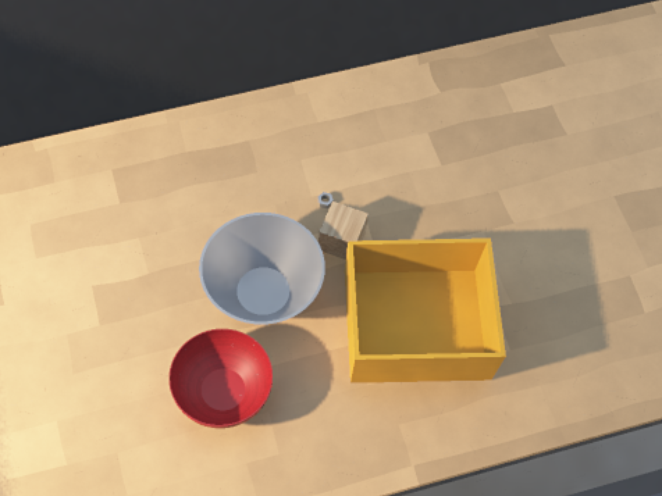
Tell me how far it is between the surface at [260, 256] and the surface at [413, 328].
0.224 m.
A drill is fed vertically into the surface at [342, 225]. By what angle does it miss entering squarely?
0°.
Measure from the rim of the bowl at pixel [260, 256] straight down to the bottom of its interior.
0.069 m.
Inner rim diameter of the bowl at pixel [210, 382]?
0.124 m.
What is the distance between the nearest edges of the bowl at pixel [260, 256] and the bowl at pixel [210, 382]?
0.014 m.
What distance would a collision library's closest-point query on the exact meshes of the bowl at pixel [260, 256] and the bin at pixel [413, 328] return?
0.030 m.
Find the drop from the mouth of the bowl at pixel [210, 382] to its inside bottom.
0.048 m.
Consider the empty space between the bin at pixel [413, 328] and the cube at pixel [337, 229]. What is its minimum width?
0.012 m.
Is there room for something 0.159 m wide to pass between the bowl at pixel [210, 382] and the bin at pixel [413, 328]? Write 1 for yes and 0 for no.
0
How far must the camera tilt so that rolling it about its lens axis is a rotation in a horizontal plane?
29°.
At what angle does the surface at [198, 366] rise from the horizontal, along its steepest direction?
39°.
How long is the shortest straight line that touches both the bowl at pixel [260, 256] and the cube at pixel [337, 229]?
0.025 m.
